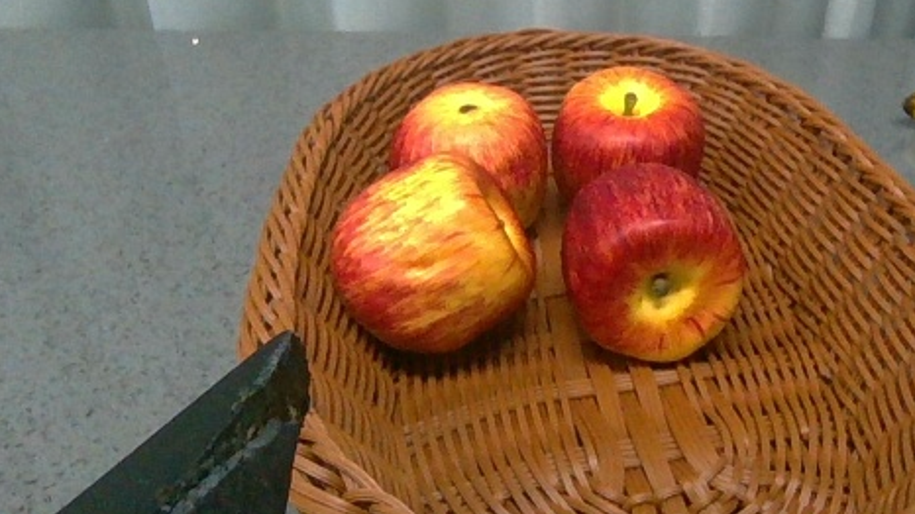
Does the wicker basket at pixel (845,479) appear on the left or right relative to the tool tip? Right.
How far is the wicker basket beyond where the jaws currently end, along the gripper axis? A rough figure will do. 9 cm.
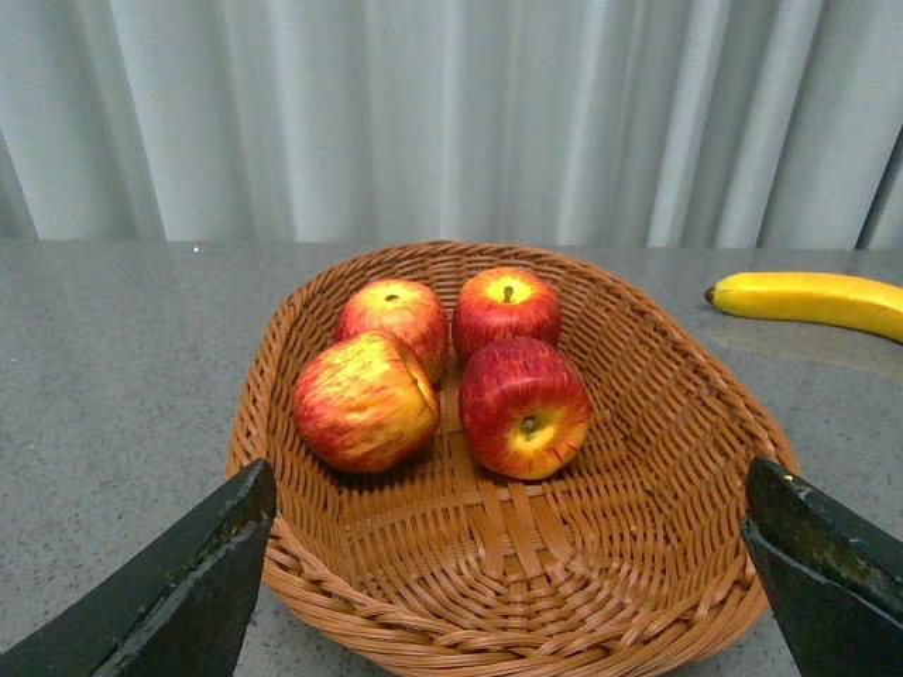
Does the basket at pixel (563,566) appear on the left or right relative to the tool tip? Right.
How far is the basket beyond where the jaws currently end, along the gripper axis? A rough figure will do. 9 cm.
